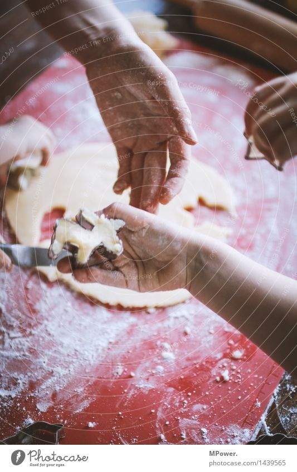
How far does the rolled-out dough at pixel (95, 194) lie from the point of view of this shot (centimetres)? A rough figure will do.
63 cm

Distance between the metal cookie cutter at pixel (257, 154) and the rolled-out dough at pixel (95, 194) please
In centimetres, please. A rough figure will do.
20 cm

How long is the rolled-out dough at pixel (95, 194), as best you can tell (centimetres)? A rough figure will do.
28 cm

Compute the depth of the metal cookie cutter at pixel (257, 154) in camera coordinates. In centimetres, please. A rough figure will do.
67 cm

